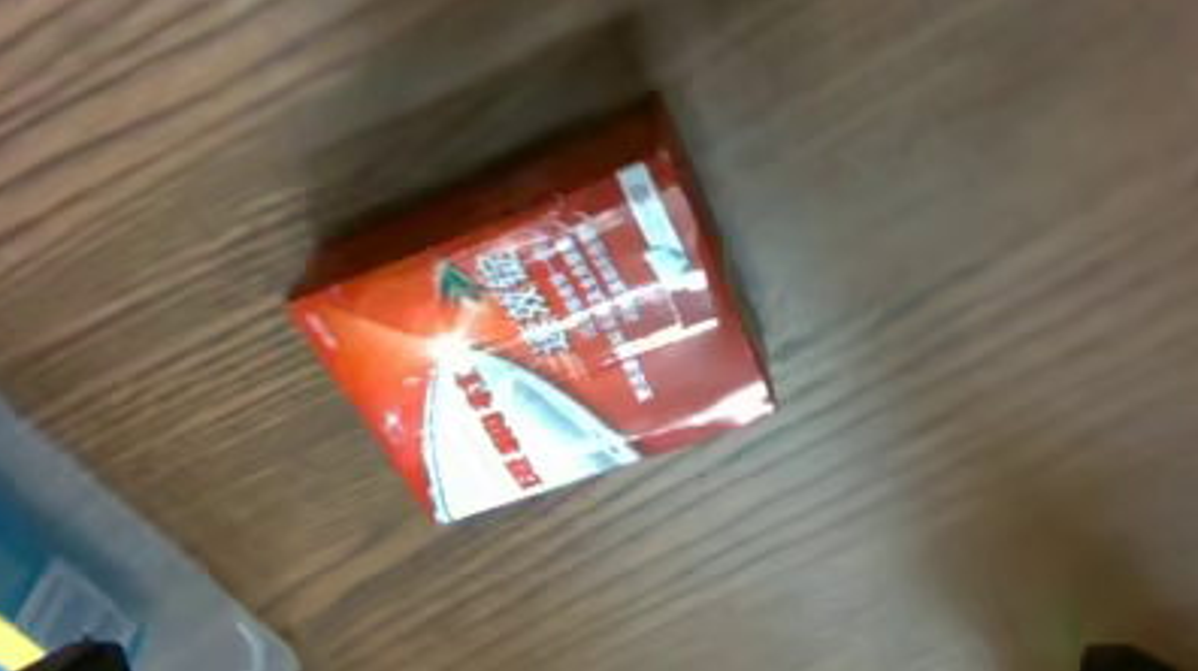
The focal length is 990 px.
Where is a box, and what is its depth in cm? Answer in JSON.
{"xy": [518, 318], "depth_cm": 20.6}
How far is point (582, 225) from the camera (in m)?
0.194
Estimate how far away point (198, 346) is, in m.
0.245
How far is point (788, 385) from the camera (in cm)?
25.4
